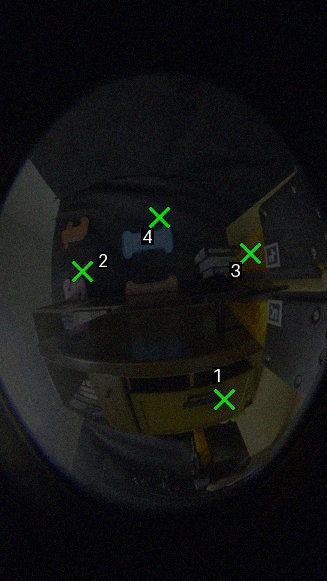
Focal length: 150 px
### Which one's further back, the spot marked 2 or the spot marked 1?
the spot marked 2

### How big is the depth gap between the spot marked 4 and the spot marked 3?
43 cm

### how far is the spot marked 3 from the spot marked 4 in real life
52 cm

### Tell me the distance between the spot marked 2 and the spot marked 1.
76 cm

